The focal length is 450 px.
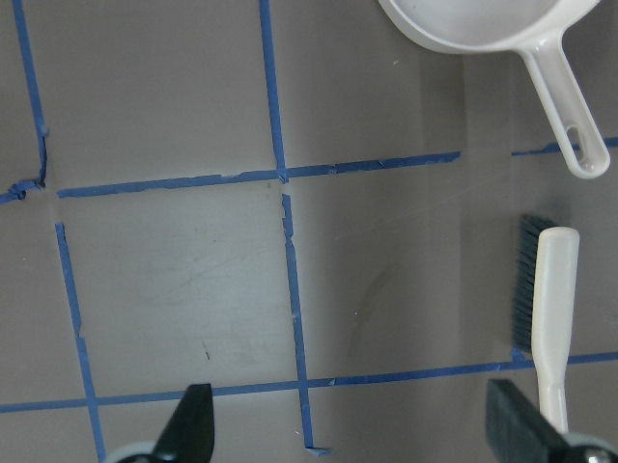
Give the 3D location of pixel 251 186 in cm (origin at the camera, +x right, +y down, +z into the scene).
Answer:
(-6.2, -4.8, 46.5)

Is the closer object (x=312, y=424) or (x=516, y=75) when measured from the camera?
(x=516, y=75)

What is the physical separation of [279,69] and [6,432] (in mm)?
511

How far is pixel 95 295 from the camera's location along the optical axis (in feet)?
1.590

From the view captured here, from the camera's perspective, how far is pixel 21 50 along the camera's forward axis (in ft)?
1.444

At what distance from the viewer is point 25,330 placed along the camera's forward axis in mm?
491

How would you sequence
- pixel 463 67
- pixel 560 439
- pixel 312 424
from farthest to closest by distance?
pixel 312 424, pixel 463 67, pixel 560 439

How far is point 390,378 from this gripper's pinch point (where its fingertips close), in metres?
0.368

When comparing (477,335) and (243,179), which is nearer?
(243,179)

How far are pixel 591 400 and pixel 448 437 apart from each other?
0.169 meters

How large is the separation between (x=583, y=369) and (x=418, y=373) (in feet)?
0.616

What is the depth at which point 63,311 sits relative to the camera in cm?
48.8

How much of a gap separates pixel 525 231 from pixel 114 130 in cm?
44.0

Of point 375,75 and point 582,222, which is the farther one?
point 582,222

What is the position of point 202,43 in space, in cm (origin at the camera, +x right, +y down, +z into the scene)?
(-10.7, -18.6, 44.0)

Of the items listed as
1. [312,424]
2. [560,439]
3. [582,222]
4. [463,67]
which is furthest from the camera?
[312,424]

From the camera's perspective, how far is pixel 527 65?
384 millimetres

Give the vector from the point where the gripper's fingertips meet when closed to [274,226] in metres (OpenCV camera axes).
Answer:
(-0.051, -0.065, 0.312)

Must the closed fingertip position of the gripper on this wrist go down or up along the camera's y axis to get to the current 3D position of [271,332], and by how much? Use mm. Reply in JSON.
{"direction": "down", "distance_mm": 52}

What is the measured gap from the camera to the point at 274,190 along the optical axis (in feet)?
1.529

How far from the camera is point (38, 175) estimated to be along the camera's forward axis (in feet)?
1.514

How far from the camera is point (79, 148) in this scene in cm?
45.7

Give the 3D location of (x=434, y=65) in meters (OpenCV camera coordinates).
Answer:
(0.122, -0.167, 0.445)

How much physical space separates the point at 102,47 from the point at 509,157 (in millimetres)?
423

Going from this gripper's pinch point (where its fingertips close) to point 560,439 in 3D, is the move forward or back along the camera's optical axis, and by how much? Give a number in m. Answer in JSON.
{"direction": "back", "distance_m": 0.048}

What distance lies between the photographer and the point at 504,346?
19.64 inches

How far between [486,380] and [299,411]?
8.41 inches
